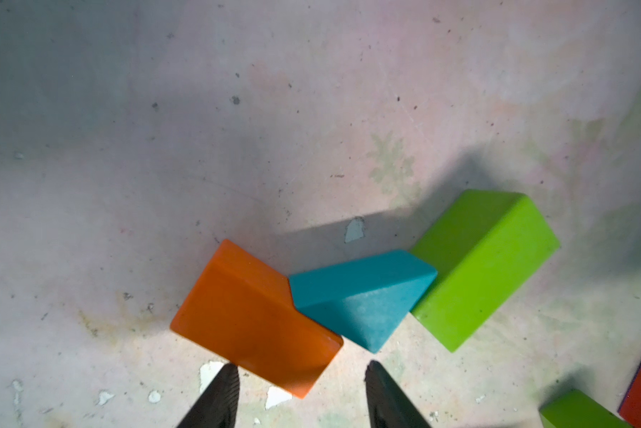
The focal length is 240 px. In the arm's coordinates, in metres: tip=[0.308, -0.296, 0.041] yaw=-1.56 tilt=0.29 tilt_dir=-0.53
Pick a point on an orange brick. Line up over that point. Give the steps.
Orange brick: at (252, 315)
Going straight down, the gripper lands at: (303, 358)
Error right in the image: about -0.019 m
Error up in the image: about 0.023 m
Image right, in the arm's axes = (cos(yaw), sin(yaw)) = (cos(-1.56), sin(-1.56)) = (0.011, -1.000)
Image up, in the arm's axes = (-sin(yaw), cos(yaw)) = (1.000, 0.011)
Move = error right * image right + error up * image up = -0.019 * (0.011, -1.000) + 0.023 * (1.000, 0.011) = (0.023, 0.019) m
New position = tip + move = (0.308, -0.296) + (0.023, 0.019) = (0.331, -0.277) m
Length of the move = sqrt(0.023^2 + 0.019^2) = 0.030 m
Already lined up (within 0.02 m)? 0.030 >= 0.02, so no
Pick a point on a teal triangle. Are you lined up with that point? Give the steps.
Teal triangle: at (359, 296)
Going straight down, the gripper lands at: (303, 358)
Error right in the image: about 0.020 m
Error up in the image: about 0.026 m
Image right, in the arm's axes = (cos(yaw), sin(yaw)) = (cos(-1.56), sin(-1.56)) = (0.011, -1.000)
Image up, in the arm's axes = (-sin(yaw), cos(yaw)) = (1.000, 0.011)
Move = error right * image right + error up * image up = 0.020 * (0.011, -1.000) + 0.026 * (1.000, 0.011) = (0.026, -0.020) m
New position = tip + move = (0.308, -0.296) + (0.026, -0.020) = (0.334, -0.316) m
Length of the move = sqrt(0.026^2 + (-0.020)^2) = 0.033 m
Lined up (within 0.02 m)? 0.033 >= 0.02, so no
